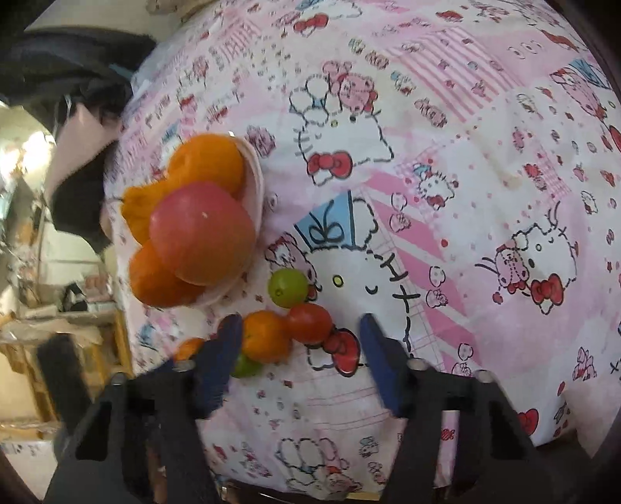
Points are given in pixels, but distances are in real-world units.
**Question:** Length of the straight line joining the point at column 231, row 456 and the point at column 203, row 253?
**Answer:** 26.1 centimetres

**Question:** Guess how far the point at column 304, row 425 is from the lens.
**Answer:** 17.1 centimetres

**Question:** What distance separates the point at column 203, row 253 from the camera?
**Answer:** 14.6 centimetres

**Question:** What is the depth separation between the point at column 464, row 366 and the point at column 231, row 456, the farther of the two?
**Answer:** 8.1 centimetres

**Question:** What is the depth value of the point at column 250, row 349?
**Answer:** 17.6 centimetres

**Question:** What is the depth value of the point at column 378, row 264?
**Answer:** 16.0 centimetres

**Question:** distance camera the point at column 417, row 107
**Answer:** 15.0 centimetres

